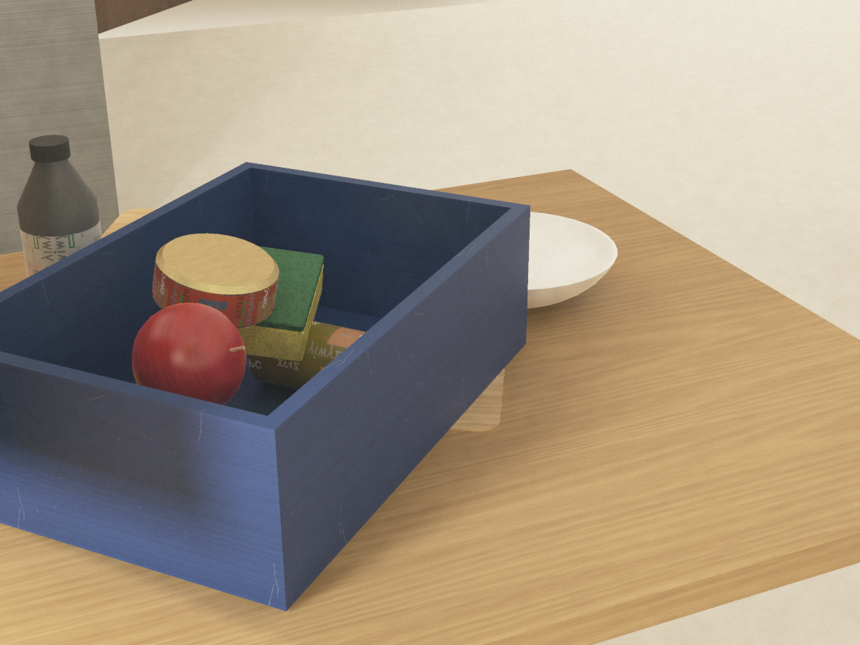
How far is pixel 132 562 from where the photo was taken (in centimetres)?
76.8

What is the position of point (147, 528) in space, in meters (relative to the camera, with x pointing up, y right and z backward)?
(-0.122, -0.167, -0.750)

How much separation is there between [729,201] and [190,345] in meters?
2.97

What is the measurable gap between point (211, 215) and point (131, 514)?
0.34m

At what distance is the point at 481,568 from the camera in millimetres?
766

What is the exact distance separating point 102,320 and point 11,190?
2.34m

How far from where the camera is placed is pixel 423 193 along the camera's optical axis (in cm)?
101.3

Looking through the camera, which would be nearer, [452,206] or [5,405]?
[5,405]

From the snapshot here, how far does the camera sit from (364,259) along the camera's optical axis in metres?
1.06

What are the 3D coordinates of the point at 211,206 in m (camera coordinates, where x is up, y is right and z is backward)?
(0.094, -0.178, -1.029)

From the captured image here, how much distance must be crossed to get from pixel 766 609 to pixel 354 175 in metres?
2.16

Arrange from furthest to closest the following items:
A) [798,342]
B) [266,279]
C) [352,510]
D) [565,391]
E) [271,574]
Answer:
[798,342] > [565,391] > [266,279] > [352,510] > [271,574]

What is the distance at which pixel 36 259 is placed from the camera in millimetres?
996

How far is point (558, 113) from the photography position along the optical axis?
14.200ft

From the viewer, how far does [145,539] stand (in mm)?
755

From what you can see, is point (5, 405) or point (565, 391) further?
point (565, 391)

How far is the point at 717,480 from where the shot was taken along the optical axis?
0.85 m
